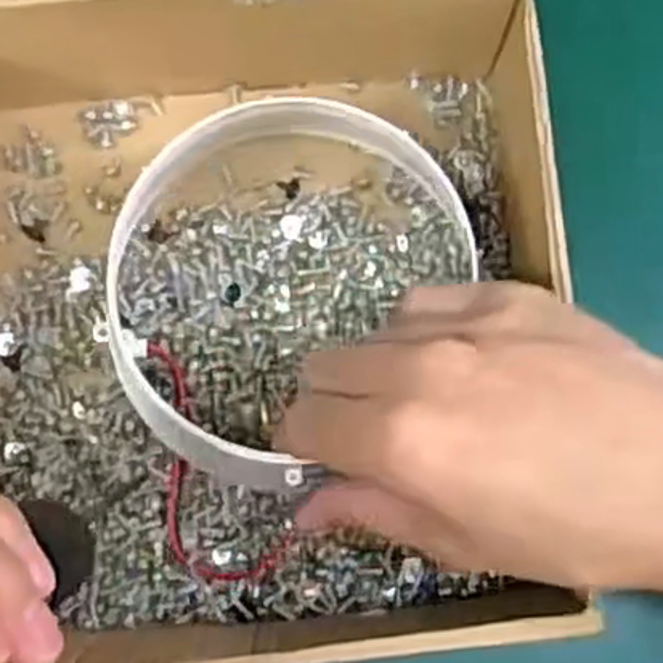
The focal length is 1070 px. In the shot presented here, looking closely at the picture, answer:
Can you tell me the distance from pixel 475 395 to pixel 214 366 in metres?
0.127

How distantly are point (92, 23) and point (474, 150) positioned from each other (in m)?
0.140

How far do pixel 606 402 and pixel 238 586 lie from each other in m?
0.152

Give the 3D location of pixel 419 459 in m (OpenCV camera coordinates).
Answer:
(0.022, 0.032, 0.268)

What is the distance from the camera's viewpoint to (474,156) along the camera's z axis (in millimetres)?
390

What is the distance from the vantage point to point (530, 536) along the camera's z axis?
0.270 metres

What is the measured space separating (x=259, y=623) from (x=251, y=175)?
0.515ft

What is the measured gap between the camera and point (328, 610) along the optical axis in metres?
0.358

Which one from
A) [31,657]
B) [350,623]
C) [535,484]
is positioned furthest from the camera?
[350,623]

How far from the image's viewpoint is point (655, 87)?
405 mm

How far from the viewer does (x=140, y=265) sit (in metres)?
0.377

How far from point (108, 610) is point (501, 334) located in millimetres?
170

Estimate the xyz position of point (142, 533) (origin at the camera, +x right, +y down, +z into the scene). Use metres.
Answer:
(-0.064, 0.068, 0.361)

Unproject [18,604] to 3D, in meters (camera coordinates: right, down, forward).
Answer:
(-0.062, 0.054, 0.212)

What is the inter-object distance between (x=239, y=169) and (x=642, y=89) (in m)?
0.156

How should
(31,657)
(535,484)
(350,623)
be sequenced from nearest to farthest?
(31,657), (535,484), (350,623)

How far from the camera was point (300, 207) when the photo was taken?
38.4 cm

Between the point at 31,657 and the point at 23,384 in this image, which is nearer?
the point at 31,657

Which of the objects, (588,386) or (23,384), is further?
(23,384)

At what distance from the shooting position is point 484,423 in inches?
10.56

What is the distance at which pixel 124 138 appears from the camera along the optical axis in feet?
1.268

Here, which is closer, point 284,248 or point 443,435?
point 443,435

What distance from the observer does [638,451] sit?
0.266m
